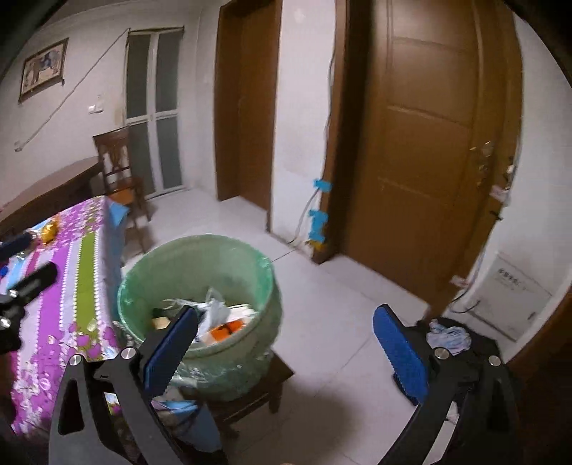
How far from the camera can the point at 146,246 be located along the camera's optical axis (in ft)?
5.12

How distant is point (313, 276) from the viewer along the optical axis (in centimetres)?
140.5

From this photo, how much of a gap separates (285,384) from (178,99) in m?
2.82

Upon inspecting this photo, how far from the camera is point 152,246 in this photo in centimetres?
155.7

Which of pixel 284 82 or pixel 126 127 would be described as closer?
pixel 284 82

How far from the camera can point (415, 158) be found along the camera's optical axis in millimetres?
975

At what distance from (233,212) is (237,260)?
1.79m

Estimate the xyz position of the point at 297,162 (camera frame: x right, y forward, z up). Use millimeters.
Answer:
(67, 1322, 511)

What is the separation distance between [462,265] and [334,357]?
2.442ft

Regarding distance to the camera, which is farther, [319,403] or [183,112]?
[183,112]

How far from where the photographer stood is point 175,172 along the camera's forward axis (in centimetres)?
241.7

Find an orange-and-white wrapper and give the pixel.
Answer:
(227, 329)

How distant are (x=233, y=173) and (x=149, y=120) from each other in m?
1.25

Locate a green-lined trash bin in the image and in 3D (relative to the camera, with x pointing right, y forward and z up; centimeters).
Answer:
(200, 258), at (-16.5, 40.1, -2.7)

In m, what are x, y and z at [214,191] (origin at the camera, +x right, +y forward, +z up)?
(-0.805, 2.326, 0.588)

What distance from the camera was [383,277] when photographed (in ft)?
4.62

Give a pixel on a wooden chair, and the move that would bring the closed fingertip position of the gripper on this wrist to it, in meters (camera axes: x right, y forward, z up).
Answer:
(120, 168), offset (-1.796, 1.640, 0.851)

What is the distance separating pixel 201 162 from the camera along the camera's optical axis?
236.3 cm

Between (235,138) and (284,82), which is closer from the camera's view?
(284,82)

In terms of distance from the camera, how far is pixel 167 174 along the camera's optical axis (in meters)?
2.36
